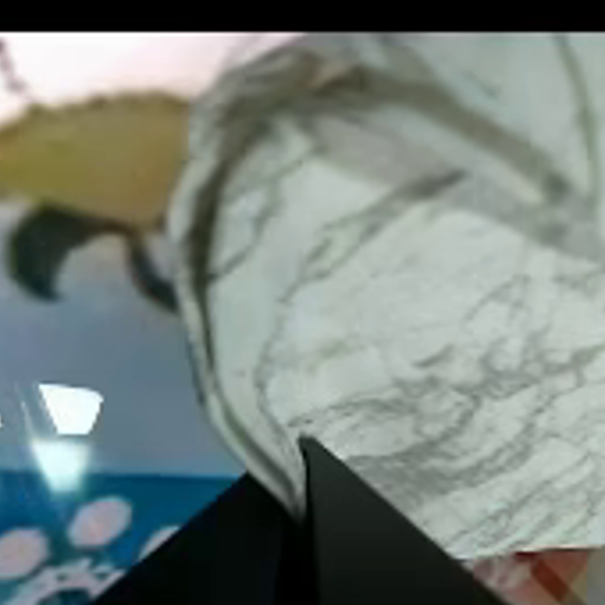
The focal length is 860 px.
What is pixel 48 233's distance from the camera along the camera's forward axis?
0.14m

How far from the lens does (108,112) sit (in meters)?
0.14

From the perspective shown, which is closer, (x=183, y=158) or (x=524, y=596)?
(x=183, y=158)

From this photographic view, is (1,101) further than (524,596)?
No

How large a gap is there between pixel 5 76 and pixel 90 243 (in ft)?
0.10

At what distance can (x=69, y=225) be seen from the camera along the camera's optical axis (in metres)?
0.14

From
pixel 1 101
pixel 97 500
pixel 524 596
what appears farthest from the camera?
pixel 524 596

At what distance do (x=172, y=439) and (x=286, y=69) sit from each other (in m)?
0.08

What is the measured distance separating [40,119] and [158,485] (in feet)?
0.29

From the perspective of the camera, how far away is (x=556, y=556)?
1.043 ft

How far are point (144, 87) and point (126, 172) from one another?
0.048 feet

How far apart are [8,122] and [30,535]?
8.8 centimetres

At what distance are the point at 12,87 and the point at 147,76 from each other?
22 mm

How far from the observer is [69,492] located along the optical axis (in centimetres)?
17.5

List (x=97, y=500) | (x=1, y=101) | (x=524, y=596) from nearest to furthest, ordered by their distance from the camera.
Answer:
(x=1, y=101) → (x=97, y=500) → (x=524, y=596)

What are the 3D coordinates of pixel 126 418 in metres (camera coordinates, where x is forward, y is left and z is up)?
(0.173, 0.036, -0.024)

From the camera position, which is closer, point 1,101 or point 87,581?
point 1,101

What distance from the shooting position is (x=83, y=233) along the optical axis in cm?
14.7

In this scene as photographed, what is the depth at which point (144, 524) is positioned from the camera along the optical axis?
0.626 feet

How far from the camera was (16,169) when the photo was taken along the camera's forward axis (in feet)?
0.45

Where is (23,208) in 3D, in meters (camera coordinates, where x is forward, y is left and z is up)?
(0.140, 0.046, 0.016)

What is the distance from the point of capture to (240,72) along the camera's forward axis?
5.85 inches

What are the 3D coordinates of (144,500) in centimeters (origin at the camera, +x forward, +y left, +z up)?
(18.7, 3.5, -4.4)
